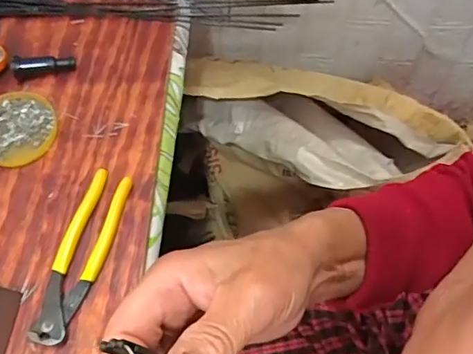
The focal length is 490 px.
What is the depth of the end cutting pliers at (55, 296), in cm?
43.9
